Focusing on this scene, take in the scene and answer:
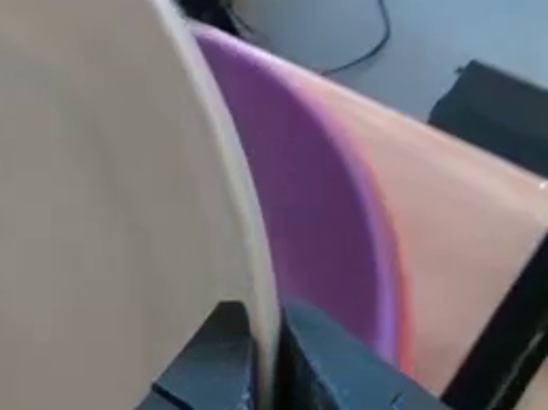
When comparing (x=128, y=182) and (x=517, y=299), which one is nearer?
(x=128, y=182)

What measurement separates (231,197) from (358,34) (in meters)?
1.383

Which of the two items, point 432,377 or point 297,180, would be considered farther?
point 432,377

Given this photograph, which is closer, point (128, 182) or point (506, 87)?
point (128, 182)

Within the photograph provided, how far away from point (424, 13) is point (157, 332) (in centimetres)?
136.4

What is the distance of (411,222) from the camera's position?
37.6cm

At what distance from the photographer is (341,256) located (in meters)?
0.193

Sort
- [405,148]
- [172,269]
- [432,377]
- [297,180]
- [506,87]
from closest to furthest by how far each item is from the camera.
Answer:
[172,269] → [297,180] → [432,377] → [405,148] → [506,87]

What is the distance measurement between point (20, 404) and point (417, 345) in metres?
0.247

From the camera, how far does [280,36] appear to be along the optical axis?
1.476 metres

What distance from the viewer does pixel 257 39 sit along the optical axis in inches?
58.65

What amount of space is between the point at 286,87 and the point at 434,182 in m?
0.195

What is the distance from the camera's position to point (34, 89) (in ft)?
0.434

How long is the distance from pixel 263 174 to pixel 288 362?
0.418 feet

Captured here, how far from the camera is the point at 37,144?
0.136m

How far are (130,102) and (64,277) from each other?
4.3 cm

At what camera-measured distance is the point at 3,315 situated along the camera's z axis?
14.8 cm

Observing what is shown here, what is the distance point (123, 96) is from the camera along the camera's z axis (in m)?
0.119

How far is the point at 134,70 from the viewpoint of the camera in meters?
0.114

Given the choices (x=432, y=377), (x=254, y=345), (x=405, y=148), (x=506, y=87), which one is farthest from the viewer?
(x=506, y=87)

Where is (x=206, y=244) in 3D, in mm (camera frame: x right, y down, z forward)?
(-12, 7, 116)

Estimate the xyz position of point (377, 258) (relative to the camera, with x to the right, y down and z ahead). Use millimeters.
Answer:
(27, 14, 185)

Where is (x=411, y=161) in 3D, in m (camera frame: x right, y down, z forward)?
(0.074, -0.024, 0.386)
